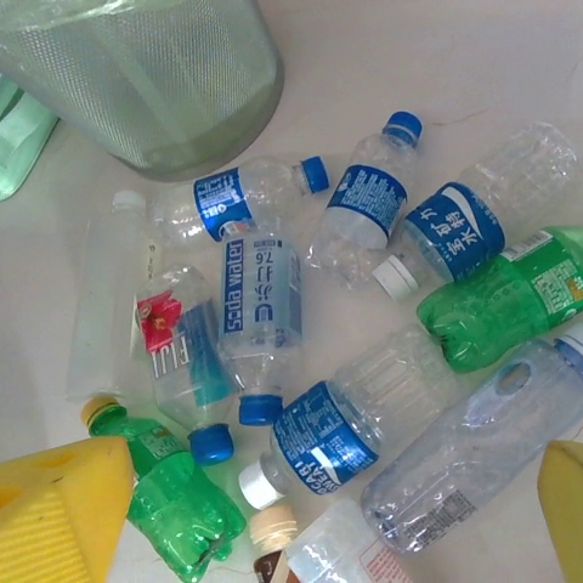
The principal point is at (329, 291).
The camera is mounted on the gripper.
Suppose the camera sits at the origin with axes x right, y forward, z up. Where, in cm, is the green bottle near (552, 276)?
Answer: 13.7, 29.1, 0.9
